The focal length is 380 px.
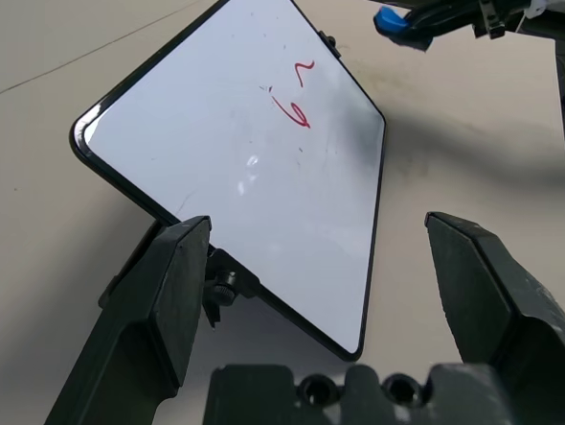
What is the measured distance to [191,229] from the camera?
0.331ft

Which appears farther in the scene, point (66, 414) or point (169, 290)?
point (169, 290)

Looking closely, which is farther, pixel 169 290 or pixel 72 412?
pixel 169 290

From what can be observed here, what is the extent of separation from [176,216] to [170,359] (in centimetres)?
4.5

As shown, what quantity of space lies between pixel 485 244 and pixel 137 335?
0.271 feet

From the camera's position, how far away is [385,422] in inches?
2.14

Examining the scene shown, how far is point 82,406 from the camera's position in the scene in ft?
0.200

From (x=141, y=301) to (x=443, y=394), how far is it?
5.8cm

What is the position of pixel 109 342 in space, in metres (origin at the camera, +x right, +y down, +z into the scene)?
(-0.031, 0.024, 0.069)

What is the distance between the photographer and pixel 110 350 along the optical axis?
0.223ft

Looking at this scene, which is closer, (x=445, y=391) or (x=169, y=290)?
(x=445, y=391)

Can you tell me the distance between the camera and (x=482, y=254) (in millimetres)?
91

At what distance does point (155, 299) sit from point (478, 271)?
0.073 meters

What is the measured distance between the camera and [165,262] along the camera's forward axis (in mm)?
87

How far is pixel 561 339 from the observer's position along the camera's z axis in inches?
2.61

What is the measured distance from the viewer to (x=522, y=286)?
0.080m

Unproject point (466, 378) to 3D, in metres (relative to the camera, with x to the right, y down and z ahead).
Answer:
(0.029, 0.026, 0.059)

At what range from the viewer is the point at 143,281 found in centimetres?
8.2

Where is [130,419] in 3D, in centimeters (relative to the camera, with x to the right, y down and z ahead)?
(-2.9, 3.9, 7.2)
